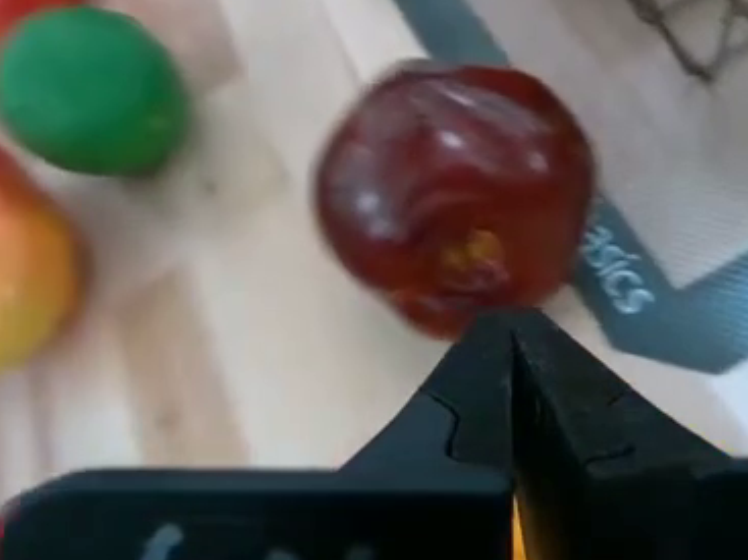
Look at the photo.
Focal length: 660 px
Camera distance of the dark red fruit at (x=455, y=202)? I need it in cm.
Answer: 15.8
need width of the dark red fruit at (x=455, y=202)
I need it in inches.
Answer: 2.8
